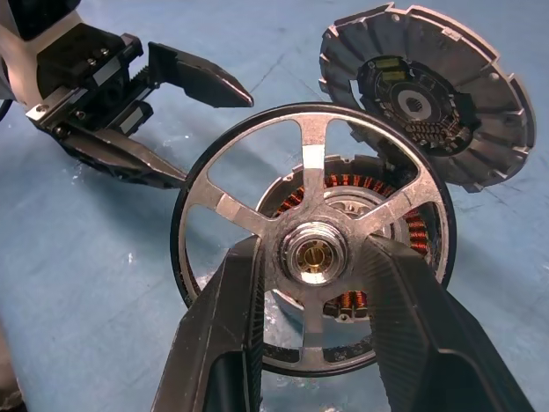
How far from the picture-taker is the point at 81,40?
0.596 feet

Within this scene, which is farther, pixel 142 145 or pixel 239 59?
pixel 239 59

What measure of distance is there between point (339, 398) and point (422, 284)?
0.410ft

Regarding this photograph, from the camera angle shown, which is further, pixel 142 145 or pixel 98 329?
pixel 98 329

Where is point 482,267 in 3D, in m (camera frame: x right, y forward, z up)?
(0.117, 0.192, -0.034)

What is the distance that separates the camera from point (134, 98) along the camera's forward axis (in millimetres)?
211

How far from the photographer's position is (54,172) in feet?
0.864

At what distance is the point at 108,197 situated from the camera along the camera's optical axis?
246mm

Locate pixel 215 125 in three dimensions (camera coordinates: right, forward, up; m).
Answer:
(-0.047, 0.277, 0.065)

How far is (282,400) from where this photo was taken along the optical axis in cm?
17.0

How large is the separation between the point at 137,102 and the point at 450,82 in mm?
174

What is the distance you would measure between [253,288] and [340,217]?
0.034 meters

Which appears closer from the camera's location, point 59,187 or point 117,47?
point 117,47

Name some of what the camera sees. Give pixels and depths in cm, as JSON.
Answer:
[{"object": "spoked rotor", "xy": [314, 270], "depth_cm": 9.7}]

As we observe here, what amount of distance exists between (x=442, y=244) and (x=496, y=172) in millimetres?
51

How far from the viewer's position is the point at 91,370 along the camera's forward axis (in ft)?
0.602

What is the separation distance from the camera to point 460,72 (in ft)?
0.367

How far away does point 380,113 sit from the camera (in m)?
0.155
